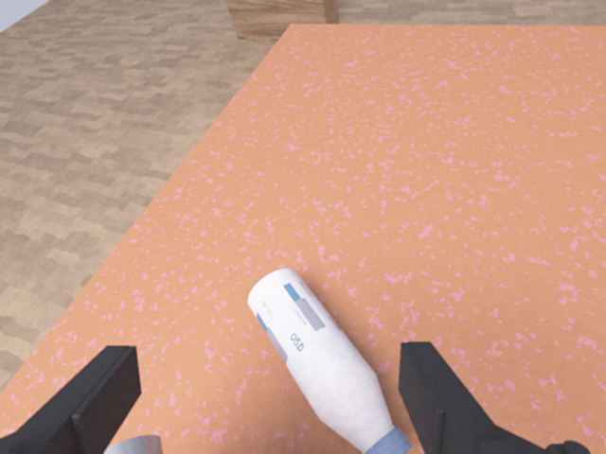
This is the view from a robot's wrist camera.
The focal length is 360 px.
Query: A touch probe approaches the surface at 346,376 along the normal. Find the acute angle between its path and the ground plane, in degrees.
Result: 78 degrees
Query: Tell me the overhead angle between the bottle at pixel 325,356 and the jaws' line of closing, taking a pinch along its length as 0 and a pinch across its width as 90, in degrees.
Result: 57 degrees
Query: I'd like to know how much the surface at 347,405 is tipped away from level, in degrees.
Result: 24 degrees
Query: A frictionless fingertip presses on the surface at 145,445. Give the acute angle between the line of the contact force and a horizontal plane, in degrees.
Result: 30 degrees
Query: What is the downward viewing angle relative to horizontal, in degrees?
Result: 52 degrees
